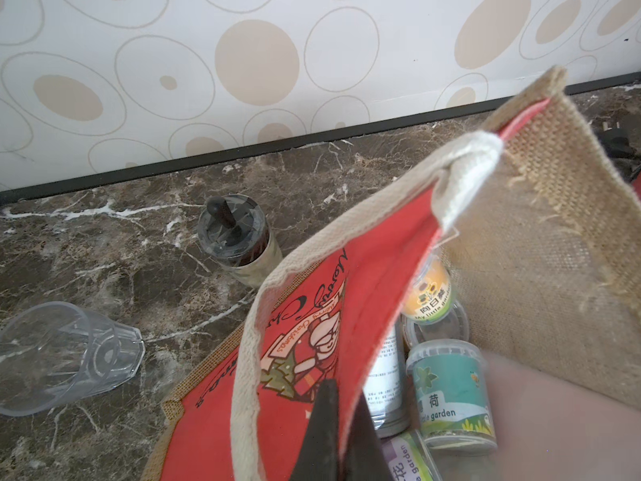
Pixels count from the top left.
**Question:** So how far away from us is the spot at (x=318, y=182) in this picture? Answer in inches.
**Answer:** 16

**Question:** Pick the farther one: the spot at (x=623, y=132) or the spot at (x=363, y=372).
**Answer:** spot at (x=623, y=132)

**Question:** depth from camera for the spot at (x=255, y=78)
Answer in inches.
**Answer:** 14

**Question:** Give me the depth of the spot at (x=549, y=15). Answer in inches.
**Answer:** 14

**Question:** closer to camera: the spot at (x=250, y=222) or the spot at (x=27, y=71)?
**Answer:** spot at (x=250, y=222)

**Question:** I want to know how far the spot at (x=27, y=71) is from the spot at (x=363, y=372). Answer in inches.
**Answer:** 17

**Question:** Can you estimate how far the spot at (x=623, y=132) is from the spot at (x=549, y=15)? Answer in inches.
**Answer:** 8

